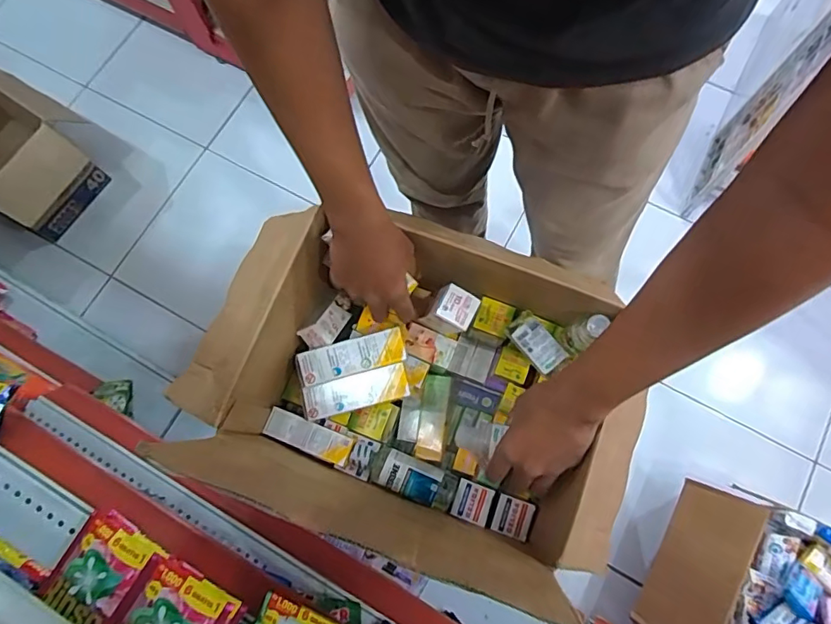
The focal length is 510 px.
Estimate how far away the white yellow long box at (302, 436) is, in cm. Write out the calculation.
Edge pixels: (266, 419), (349, 455)
Physical size ≈ 10.2 cm
Size in the image = sqrt((349 - 266)^2 + (455 - 419)^2) = 90 px
Distance = focal length * physical size / size in the image = 510 * 10.2 / 90 = 57.8 cm
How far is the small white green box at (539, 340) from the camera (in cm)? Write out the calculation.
Edge pixels: (515, 320), (558, 367)
Physical size ≈ 7.3 cm
Size in the image = sqrt((558 - 515)^2 + (367 - 320)^2) = 64 px
Distance = focal length * physical size / size in the image = 510 * 7.3 / 64 = 58.2 cm
